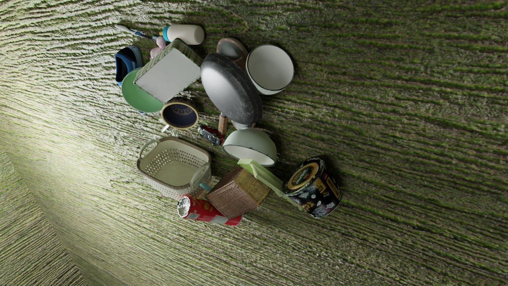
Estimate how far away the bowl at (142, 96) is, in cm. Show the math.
Edges: (131, 70), (156, 112)
True size parallel to the image plane ≈ 14.9 cm
Apparent size = √((156 − 131)² + (112 − 70)²) = 49 px
Focal length ≈ 360 px
Depth = focal length × true size / apparent size = 360 × 14.9 / 49 = 109.5 cm
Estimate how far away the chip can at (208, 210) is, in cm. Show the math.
Edges: (177, 205), (242, 216)
True size parallel to the image plane ≈ 21.8 cm
Apparent size = √((242 − 177)² + (216 − 205)²) = 66 px
Depth = focal length × true size / apparent size = 360 × 21.8 / 66 = 118.9 cm
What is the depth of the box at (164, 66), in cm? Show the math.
Edges: (147, 92), (194, 51)
True size parallel to the image plane ≈ 17.3 cm
Apparent size = √((194 − 147)² + (92 − 51)²) = 62 px
Depth = focal length × true size / apparent size = 360 × 17.3 / 62 = 100.5 cm
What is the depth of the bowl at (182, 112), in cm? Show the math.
Edges: (160, 114), (198, 114)
True size parallel to the image plane ≈ 11.7 cm
Apparent size = 198 − 160 = 38 px
Depth = focal length × true size / apparent size = 360 × 11.7 / 38 = 110.8 cm
